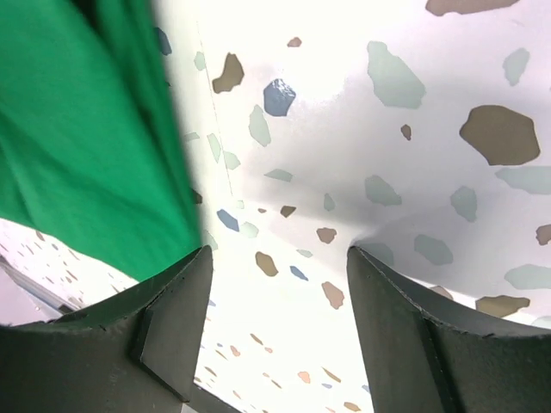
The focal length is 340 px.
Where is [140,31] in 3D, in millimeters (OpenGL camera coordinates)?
(-55, 70, -129)

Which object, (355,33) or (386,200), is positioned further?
(386,200)

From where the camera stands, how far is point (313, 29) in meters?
0.101

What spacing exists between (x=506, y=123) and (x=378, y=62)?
0.039 metres

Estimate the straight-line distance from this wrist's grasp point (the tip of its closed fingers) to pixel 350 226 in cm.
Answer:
3.3

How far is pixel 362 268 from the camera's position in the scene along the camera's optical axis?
12.4 centimetres

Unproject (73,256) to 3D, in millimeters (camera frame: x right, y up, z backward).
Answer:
(-237, -51, -380)

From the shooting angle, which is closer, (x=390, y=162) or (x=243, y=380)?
(x=390, y=162)

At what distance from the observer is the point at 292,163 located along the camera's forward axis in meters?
0.137

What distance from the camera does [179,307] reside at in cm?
10.1

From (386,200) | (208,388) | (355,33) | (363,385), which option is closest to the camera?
(355,33)

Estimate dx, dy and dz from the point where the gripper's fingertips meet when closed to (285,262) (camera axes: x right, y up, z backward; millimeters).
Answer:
(3, -9, -31)

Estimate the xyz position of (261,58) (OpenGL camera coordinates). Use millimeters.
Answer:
(-7, 53, -116)

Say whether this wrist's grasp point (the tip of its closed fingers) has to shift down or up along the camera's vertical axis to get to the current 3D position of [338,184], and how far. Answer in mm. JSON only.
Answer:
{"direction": "up", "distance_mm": 28}

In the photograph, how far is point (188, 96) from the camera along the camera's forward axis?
143mm

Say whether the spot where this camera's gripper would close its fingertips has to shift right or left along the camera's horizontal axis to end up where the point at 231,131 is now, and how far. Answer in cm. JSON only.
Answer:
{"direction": "left", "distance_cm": 2.0}

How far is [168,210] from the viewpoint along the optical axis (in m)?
0.188

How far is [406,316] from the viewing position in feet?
0.259

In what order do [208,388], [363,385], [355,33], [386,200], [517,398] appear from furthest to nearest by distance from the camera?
1. [208,388]
2. [363,385]
3. [386,200]
4. [355,33]
5. [517,398]

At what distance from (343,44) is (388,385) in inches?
3.86

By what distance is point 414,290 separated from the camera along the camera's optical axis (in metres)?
0.093

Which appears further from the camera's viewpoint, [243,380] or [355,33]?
[243,380]

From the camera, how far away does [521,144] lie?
92 mm

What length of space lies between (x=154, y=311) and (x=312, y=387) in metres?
0.220

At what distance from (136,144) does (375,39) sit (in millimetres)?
120

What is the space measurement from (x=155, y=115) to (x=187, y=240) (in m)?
0.079

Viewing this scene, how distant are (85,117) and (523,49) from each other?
180 millimetres
